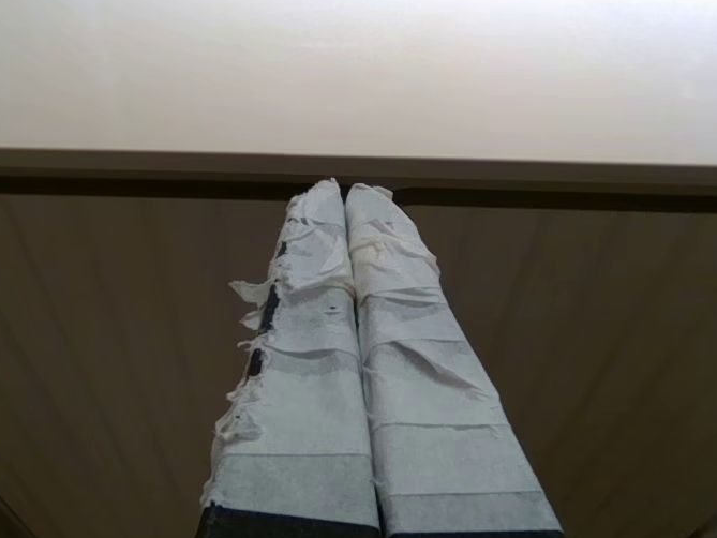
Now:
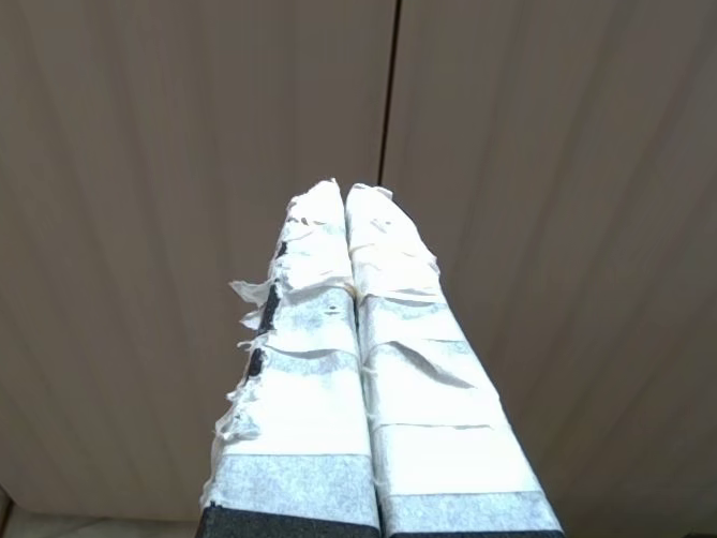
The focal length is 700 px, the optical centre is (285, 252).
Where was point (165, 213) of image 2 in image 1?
[203, 396]
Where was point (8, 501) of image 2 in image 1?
out of view
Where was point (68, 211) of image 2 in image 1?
[132, 393]
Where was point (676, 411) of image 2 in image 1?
[592, 513]
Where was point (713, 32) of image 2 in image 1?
[573, 318]
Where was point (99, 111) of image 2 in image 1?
[162, 344]
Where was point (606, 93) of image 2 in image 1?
[508, 344]
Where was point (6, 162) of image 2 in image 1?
[92, 367]
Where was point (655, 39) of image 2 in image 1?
[536, 320]
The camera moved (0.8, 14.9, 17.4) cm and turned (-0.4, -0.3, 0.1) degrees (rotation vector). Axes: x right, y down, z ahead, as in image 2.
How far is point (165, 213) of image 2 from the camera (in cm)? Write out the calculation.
Same point in image 1: (203, 396)
Lens distortion: small
Corrected for the turn = (203, 396) rotated by (0.4, 0.3, -0.1) degrees = (207, 391)
Disparity in y = 391 - 213 = 178 px
Pixels from centre = 391 - 252 = 139 px
Depth = (focal length * move down - pixels from centre * move ahead) / disparity = (700 * 14.9 - 139 * 17.4) / 178 = (10430 - 2418.6) / 178 = 8011.4 / 178 = 45.0 cm
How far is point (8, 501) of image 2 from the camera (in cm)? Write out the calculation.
Same point in image 1: out of view, so can't triangulate
Depth by eye ~ 95.1 cm
